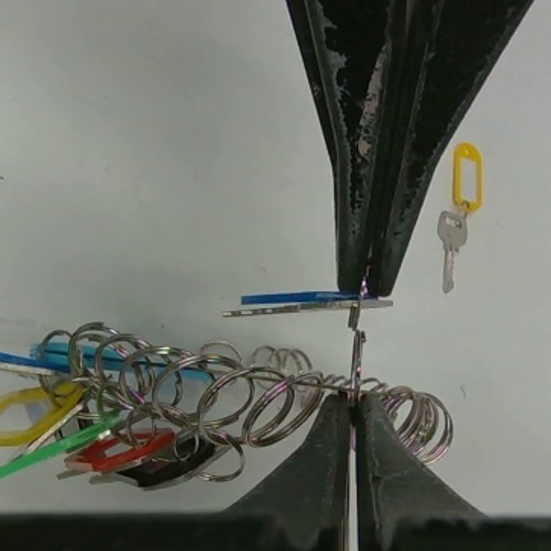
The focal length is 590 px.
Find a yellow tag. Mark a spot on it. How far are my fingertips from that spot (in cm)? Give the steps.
Where the fingertips would meet: pixel (355, 406), depth ≈ 14.9 cm
Yellow tag: pixel (469, 169), depth ≈ 39.9 cm
Forward = object depth - fingertip depth = 39.9 - 14.9 = 25.0 cm
Right of the fingertips ≈ 7.4 cm
Down from the fingertips ≈ -13.1 cm
Distance = √(forward² + right² + down²) = √(25.0² + 7.4² + (-13.1)²) = 29.2 cm
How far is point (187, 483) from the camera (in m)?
0.273
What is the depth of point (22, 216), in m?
0.236
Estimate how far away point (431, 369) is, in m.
0.370
